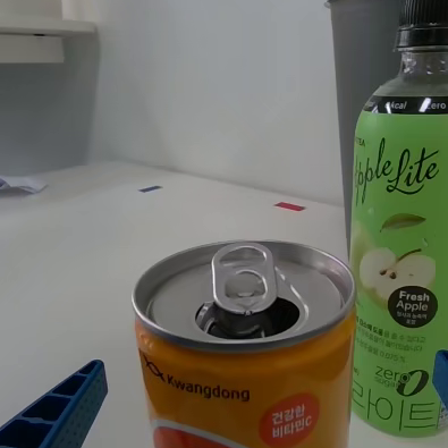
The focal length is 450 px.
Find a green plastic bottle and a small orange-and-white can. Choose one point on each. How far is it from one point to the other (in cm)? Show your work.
Green plastic bottle: pixel (428, 238), depth: about 18.5 cm
Small orange-and-white can: pixel (246, 425), depth: about 8.8 cm
Difference across the image: about 8.0 cm
Depth difference = 18.5 - 8.8 = 9.7 cm
Straight-line distance = sqrt(difference across the image^2 + depth difference^2) = sqrt(8.0^2 + 9.7^2) = 12.6 cm
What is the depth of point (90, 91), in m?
0.93
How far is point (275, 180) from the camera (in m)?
0.68
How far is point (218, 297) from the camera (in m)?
0.10
